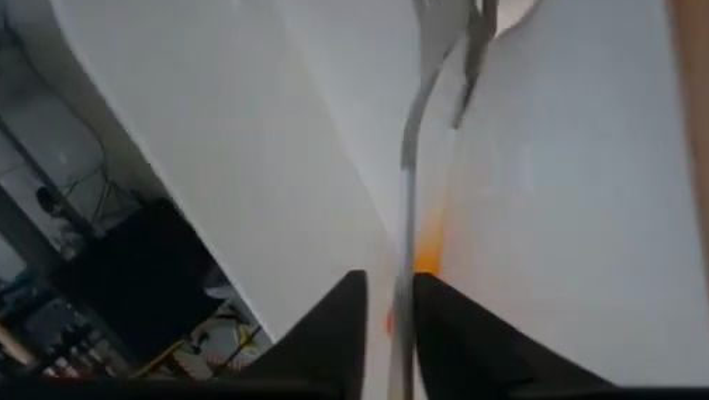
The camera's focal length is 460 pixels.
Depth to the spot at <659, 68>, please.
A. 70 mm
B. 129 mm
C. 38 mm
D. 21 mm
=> B. 129 mm
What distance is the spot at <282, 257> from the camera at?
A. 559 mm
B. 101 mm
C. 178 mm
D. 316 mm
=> C. 178 mm
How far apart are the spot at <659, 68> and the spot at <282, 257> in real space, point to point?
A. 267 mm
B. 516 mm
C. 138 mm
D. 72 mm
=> C. 138 mm
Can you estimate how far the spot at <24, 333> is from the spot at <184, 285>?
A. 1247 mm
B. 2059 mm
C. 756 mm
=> C. 756 mm
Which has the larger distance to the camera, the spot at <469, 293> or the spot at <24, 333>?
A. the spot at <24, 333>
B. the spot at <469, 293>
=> A. the spot at <24, 333>
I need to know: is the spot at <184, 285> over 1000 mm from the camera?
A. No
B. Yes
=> B. Yes
